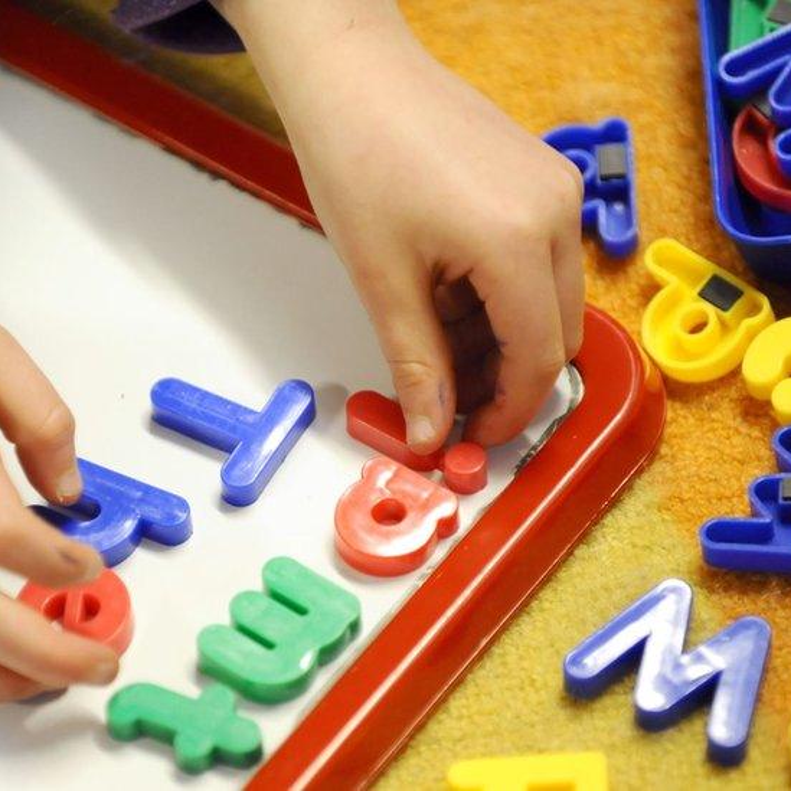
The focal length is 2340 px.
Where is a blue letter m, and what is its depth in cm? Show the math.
Position in the image: (677, 669)
Opposite edges: (587, 637), (758, 693)
Apparent size = sqrt((758 - 587)**2 + (693 - 637)**2) = 180 px
Physical size ~ 3.8 cm
Distance = focal length * physical size / apparent size = 2340 * 3.8 / 180 = 49.4 cm
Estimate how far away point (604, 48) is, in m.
0.625
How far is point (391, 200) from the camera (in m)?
0.509
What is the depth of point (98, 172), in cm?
60.1
